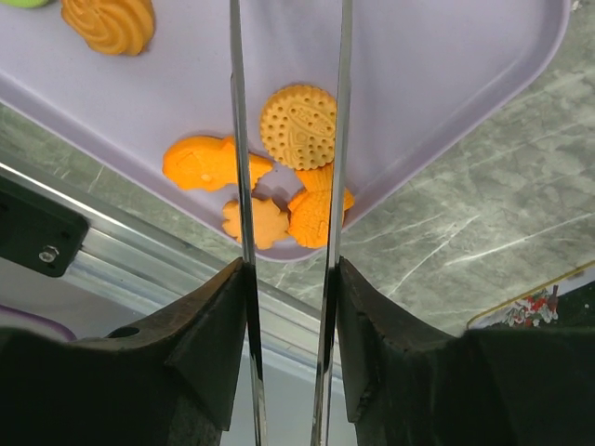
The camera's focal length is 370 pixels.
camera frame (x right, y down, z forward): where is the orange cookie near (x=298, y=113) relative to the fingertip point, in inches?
0.1, -2.9, 1.7
